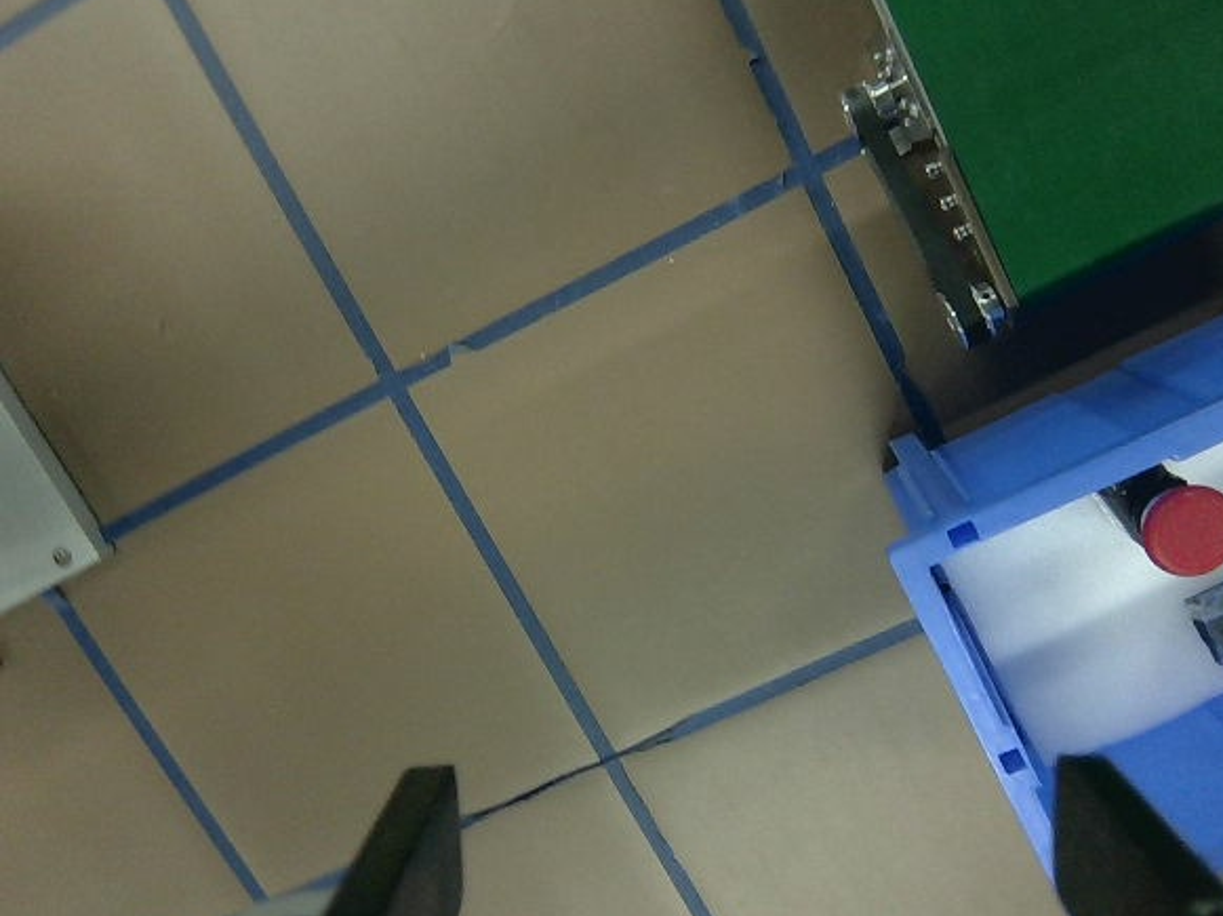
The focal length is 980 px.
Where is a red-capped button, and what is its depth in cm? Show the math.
Pixel: (1190, 523)
Endpoints: (1190, 485), (1190, 575)
Span in the image = 575 − 485 = 90 px
True span ≈ 3.8 cm
Distance = focal length × true span ÷ span in the image = 980 × 3.8 ÷ 90 = 41.4 cm
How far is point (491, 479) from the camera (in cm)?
52.5
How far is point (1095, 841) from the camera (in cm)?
12.9
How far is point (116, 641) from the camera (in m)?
0.563
